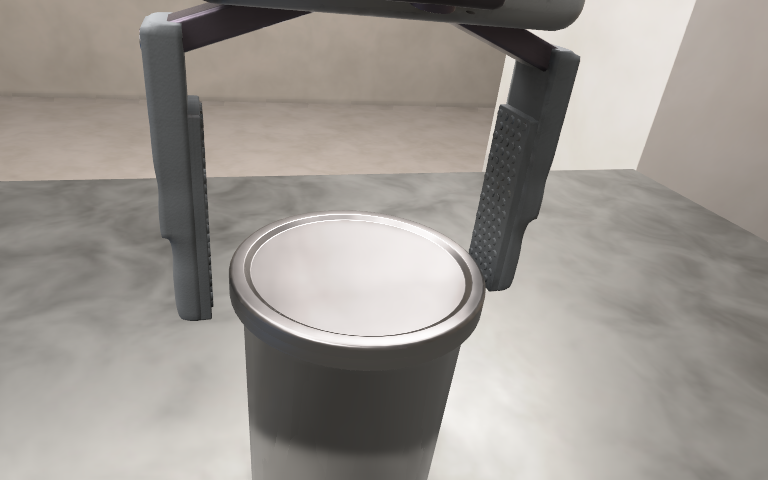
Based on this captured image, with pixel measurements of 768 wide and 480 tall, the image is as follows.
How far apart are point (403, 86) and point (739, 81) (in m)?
3.231

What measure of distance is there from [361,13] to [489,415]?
21.7 cm

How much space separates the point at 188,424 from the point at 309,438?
10.7cm

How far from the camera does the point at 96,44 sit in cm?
339.6

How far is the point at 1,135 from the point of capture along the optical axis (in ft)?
9.179

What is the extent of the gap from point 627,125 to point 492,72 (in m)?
3.392

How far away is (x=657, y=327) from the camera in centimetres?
36.9

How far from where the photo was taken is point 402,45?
157.55 inches

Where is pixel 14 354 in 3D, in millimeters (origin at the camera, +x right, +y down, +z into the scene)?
(-197, 61, 283)

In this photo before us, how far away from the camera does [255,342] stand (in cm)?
17.4

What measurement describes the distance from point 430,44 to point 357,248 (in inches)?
163.77

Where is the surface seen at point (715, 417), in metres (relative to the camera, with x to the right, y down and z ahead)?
(0.186, 0.099, 0.297)

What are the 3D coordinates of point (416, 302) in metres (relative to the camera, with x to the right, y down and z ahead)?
(0.011, 0.021, 0.175)

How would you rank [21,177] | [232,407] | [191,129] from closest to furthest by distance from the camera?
[191,129]
[232,407]
[21,177]

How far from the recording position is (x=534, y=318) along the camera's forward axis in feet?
1.190

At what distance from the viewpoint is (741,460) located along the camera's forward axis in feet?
0.890

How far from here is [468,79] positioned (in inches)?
169.34

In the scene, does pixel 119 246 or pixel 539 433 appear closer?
pixel 539 433

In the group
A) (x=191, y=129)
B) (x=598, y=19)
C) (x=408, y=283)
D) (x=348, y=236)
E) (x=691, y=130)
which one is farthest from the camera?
(x=598, y=19)

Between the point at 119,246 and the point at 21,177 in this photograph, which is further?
the point at 21,177

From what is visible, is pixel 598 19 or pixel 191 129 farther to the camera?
pixel 598 19

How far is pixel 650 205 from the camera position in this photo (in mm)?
571

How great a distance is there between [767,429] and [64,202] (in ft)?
1.691
